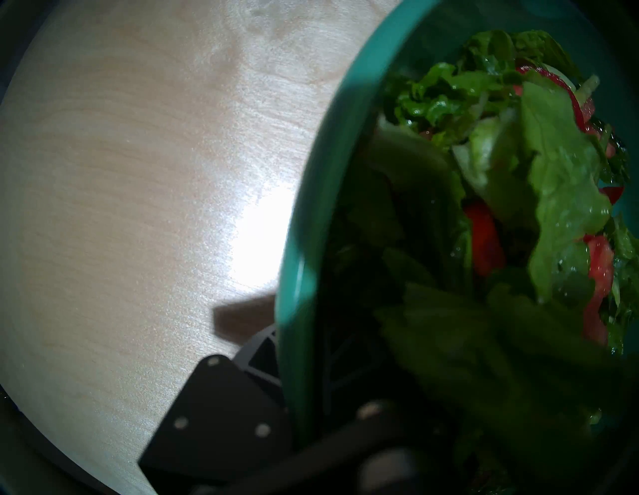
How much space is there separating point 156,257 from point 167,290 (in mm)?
19

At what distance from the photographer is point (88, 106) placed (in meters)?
0.119

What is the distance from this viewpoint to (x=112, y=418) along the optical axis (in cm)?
13.9

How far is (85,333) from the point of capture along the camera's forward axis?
0.133 metres

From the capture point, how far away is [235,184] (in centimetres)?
12.4

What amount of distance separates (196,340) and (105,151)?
0.404 feet

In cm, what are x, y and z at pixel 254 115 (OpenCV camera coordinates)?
(-3.0, -6.7, 12.0)

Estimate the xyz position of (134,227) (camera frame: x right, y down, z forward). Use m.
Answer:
(-0.101, -0.010, 0.126)

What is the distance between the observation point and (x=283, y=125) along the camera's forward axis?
120mm

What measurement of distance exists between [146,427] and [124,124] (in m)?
0.197

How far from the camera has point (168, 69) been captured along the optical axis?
0.386 ft

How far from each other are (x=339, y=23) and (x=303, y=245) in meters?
0.133

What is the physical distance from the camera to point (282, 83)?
0.388 feet

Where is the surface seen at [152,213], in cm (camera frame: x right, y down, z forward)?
(-8.8, -1.8, 12.5)

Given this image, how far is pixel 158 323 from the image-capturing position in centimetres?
13.1

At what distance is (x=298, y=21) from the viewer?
0.375ft

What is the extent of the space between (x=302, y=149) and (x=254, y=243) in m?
0.054

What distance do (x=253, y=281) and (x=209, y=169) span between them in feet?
0.207
